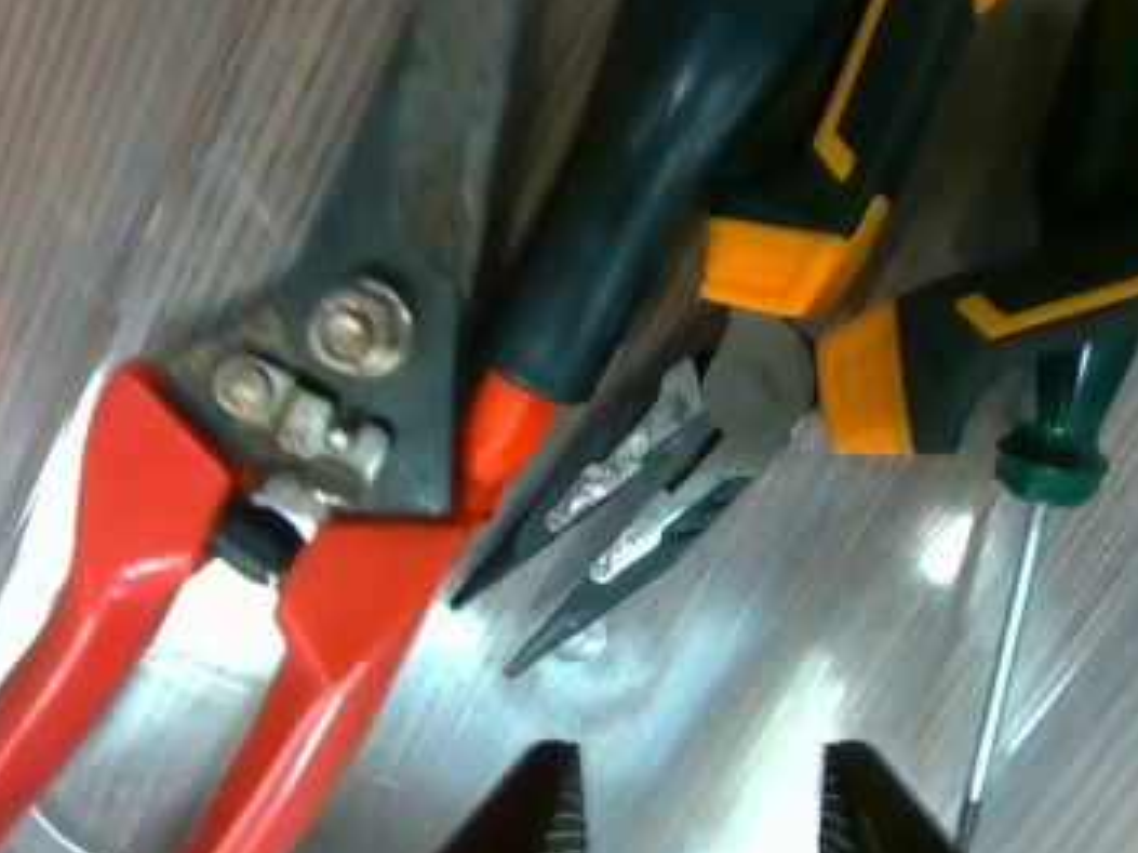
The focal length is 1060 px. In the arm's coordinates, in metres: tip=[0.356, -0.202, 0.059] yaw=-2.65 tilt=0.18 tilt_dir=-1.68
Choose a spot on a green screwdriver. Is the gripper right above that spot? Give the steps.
Green screwdriver: pixel (1133, 89)
Going straight down, the gripper lands at: (665, 521)
Offset right in the picture: about 0.060 m
Offset up in the picture: about 0.061 m
Picture right, in the arm's axes = (cos(yaw), sin(yaw)) = (cos(-2.65), sin(-2.65)) = (-0.882, -0.472)
Picture up, in the arm's axes = (-sin(yaw), cos(yaw)) = (0.472, -0.882)
Move = offset right * picture right + offset up * picture up = 0.060 * (-0.882, -0.472) + 0.061 * (0.472, -0.882) = (-0.024, -0.082) m
Target = tip + move = (0.356, -0.202) + (-0.024, -0.082) = (0.332, -0.284) m
Length of the move = sqrt((-0.024)^2 + (-0.082)^2) = 0.085 m
Lined up (within 0.02 m)? 0.085 >= 0.02, so no
